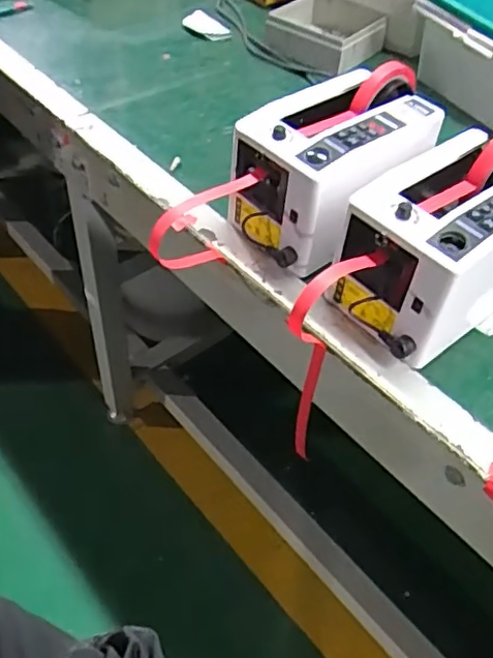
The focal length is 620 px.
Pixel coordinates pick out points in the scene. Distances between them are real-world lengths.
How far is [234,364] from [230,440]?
0.632 feet

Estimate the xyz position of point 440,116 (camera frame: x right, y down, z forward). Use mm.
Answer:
(219, -240, 696)

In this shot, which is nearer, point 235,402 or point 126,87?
point 126,87

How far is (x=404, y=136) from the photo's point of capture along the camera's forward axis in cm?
65.9

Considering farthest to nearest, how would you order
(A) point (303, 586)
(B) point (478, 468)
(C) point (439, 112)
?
(A) point (303, 586)
(C) point (439, 112)
(B) point (478, 468)

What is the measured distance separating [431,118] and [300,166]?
17.2 cm

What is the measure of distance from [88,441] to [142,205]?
29.60 inches

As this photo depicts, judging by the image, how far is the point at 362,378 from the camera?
62.0 cm

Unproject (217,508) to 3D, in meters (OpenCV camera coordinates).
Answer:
(-0.061, 0.374, 1.307)

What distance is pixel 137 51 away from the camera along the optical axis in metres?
1.073

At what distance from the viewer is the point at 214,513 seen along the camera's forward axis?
130.7cm

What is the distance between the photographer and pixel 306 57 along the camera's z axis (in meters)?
1.028

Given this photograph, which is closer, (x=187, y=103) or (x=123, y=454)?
(x=187, y=103)

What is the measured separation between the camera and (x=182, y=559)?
1.306 metres

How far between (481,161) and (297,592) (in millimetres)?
902

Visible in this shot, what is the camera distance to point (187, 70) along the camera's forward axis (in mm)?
1005

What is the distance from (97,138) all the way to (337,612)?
0.930 meters

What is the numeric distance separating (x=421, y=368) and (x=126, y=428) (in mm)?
890

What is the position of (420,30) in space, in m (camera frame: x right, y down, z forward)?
(0.299, -0.515, 1.061)

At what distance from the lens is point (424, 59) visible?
104.3cm

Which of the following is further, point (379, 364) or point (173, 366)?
point (173, 366)

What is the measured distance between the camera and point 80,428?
1417 millimetres

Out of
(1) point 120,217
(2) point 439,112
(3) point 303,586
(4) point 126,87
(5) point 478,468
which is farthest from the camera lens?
(3) point 303,586
